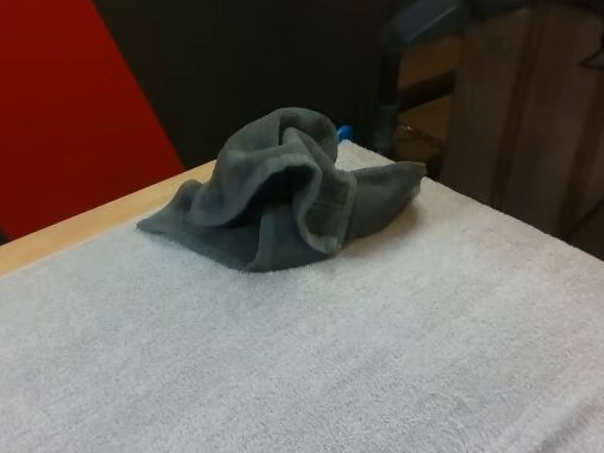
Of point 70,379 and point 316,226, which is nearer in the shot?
point 70,379

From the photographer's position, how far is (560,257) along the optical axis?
68.2 centimetres

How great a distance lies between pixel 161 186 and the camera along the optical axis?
0.769 m

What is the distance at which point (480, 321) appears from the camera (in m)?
0.609

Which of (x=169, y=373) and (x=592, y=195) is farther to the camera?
(x=592, y=195)

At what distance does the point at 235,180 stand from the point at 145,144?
0.595 m

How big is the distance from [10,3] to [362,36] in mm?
710

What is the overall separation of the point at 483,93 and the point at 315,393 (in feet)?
3.940

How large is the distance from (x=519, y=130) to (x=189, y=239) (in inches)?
41.66

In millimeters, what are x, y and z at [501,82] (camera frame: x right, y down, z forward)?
(420, -303, 1549)

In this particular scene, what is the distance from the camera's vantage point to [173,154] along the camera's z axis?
1307mm

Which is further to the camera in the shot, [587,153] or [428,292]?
[587,153]

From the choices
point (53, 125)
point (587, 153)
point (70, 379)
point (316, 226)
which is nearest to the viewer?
point (70, 379)

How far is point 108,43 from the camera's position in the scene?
3.682 ft

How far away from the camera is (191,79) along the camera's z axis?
4.119 feet

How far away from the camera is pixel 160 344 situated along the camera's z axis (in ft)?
1.908

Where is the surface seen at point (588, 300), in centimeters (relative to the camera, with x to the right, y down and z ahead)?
(24.8, 6.4, 63.1)

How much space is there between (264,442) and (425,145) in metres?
1.574

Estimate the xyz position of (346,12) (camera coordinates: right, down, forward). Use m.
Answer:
(0.085, -0.410, 1.420)

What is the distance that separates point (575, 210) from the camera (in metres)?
1.520

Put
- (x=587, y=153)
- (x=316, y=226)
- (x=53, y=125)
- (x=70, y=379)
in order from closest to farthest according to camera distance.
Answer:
(x=70, y=379) → (x=316, y=226) → (x=53, y=125) → (x=587, y=153)

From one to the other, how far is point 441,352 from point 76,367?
283 mm

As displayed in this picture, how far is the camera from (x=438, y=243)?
700mm
